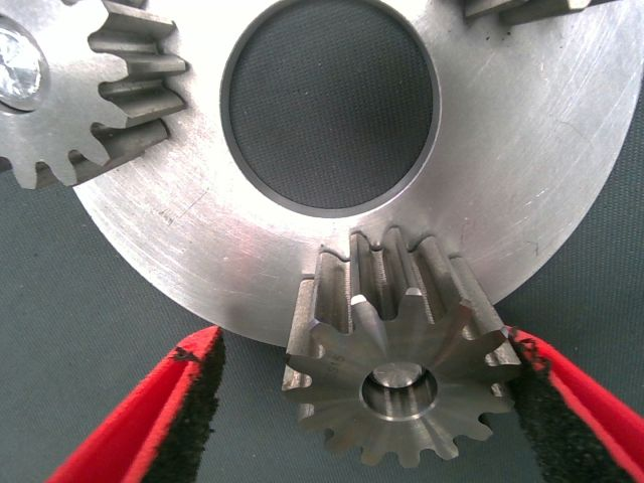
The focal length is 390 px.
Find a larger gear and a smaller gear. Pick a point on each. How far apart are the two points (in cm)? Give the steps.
Larger gear: pixel (97, 91), depth: about 6.5 cm
Smaller gear: pixel (400, 354), depth: about 7.7 cm
Difference in the image plane: about 7.3 cm
Depth difference = 7.7 - 6.5 = 1.2 cm
Distance = sqrt(difference in the image plane^2 + depth difference^2) = sqrt(7.3^2 + 1.2^2) = 7.4 cm
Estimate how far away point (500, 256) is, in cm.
10.5
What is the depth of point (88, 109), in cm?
6.7
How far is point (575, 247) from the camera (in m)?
0.11
